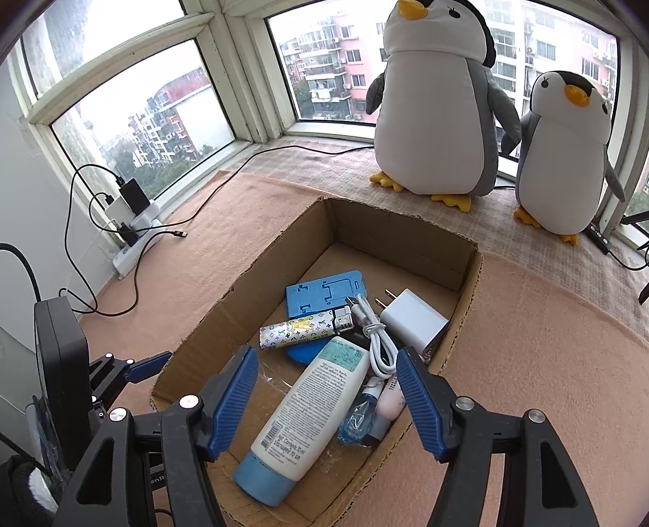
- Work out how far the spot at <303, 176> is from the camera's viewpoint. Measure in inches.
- 16.9 inches.
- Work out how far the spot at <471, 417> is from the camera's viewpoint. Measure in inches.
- 2.4 inches.
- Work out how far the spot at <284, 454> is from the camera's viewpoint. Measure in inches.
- 5.5 inches.
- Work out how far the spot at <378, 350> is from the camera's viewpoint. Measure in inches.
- 7.3 inches.
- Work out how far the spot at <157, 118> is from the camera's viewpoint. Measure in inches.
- 16.3 inches.
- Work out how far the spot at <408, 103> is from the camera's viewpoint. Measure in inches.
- 10.2 inches.
